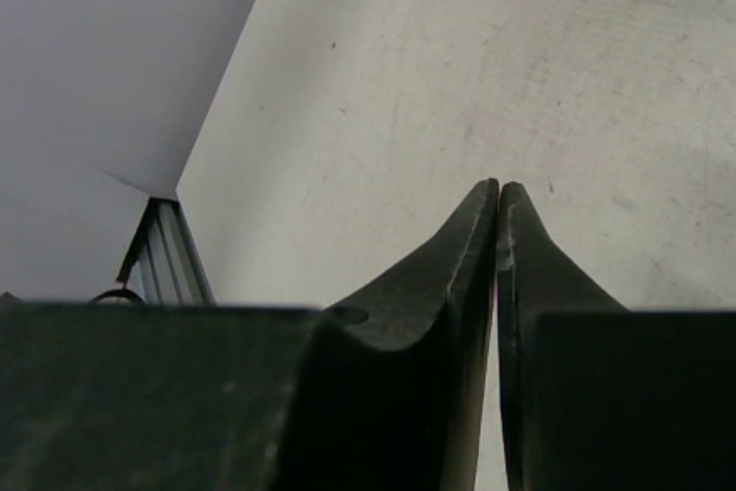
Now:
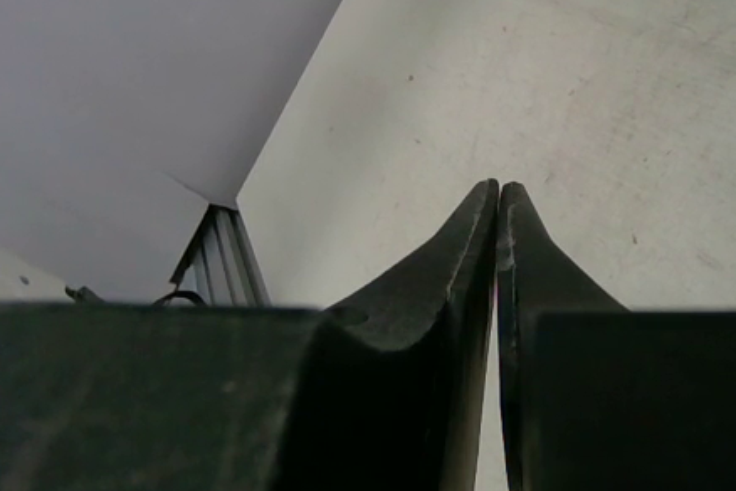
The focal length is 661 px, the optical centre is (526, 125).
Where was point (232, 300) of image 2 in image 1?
[178, 297]
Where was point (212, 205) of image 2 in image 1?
[153, 199]
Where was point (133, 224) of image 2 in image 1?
[69, 225]
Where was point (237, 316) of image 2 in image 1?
on the gripper
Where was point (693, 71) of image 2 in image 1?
[602, 4]
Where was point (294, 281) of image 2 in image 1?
[234, 267]
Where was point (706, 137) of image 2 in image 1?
[617, 72]
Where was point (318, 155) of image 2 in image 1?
[250, 135]
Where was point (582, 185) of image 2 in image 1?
[499, 137]
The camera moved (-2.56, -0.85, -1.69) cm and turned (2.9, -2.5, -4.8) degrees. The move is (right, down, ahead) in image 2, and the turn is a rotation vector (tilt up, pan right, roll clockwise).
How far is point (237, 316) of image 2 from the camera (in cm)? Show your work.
In image 1: it moves with the camera, so can't triangulate
Depth by eye: about 3.5 cm
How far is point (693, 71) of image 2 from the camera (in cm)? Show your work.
In image 1: (602, 4)
Lens distortion: small
Corrected for the turn = (602, 4) rotated by (-2.9, 2.5, 4.8) degrees = (639, 46)
Parallax in x = 639 - 693 = -54 px
Pixels from centre = 639 - 526 = 113 px
Depth = (focal length * move right - pixels from centre * move ahead) / parallax = (661 * (-2.56) - 113 * (-1.69)) / (-54) = (-1692.16 - (-190.97)) / (-54) = -1501.19 / (-54) = 27.8 cm
